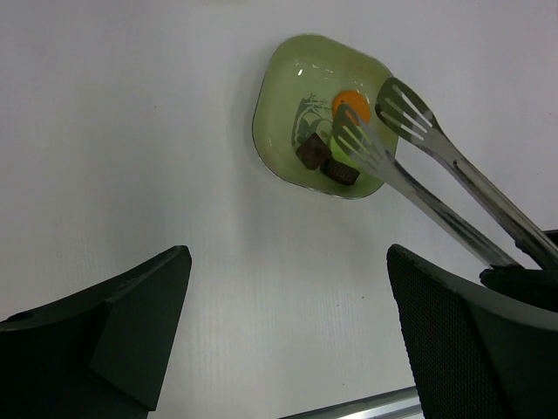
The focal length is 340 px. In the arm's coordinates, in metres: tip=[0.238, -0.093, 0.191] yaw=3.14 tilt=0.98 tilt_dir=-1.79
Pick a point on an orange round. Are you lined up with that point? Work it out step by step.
Orange round: at (343, 96)
Spot straight below the gripper: (232, 245)
Offset right in the picture ≈ 0.108 m
Offset up in the picture ≈ 0.148 m
Picture right, in the arm's axes = (cos(yaw), sin(yaw)) = (cos(3.14), sin(3.14)) = (-1.000, 0.002)
Picture up, in the arm's axes = (-sin(yaw), cos(yaw)) = (-0.002, -1.000)
Move = offset right × picture right + offset up × picture up = 0.108 × (-1.000, 0.002) + 0.148 × (-0.002, -1.000) = (-0.108, -0.148) m
Target = tip + move = (0.238, -0.093) + (-0.108, -0.148) = (0.130, -0.241) m
Distance to move = √((-0.108)² + (-0.148)²) = 0.183 m
Lined up (within 0.02 m)? 0.183 ≥ 0.02, so no
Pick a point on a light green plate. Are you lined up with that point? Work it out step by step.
Light green plate: at (312, 67)
Spot straight below the gripper: (232, 245)
Offset right in the picture ≈ 0.074 m
Offset up in the picture ≈ 0.172 m
Picture right, in the arm's axes = (cos(yaw), sin(yaw)) = (cos(3.14), sin(3.14)) = (-1.000, 0.002)
Picture up, in the arm's axes = (-sin(yaw), cos(yaw)) = (-0.002, -1.000)
Move = offset right × picture right + offset up × picture up = 0.074 × (-1.000, 0.002) + 0.172 × (-0.002, -1.000) = (-0.074, -0.172) m
Target = tip + move = (0.238, -0.093) + (-0.074, -0.172) = (0.164, -0.265) m
Distance to move = √((-0.074)² + (-0.172)²) = 0.187 m
Lined up (within 0.02 m)? 0.187 ≥ 0.02, so no
